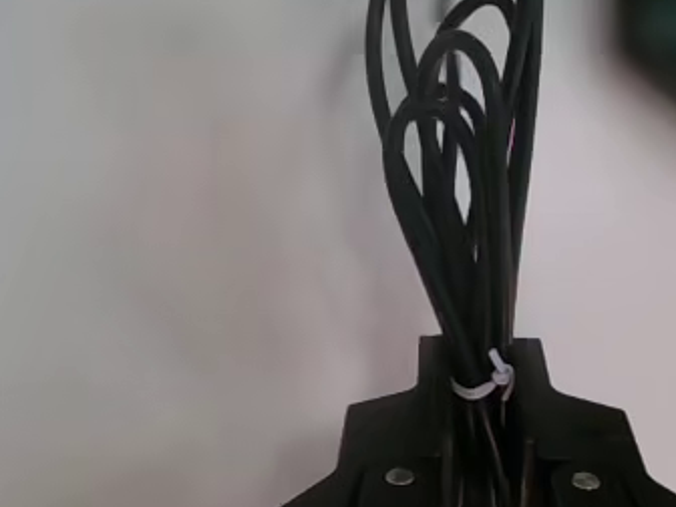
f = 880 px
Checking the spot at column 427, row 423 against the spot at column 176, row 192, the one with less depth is the spot at column 427, row 423.
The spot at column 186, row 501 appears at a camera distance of 19.1 cm.
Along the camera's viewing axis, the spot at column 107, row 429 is 18.7 cm out.
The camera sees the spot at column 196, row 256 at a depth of 20.0 cm.
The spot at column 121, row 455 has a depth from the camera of 18.8 cm.
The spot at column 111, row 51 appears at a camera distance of 19.8 cm.
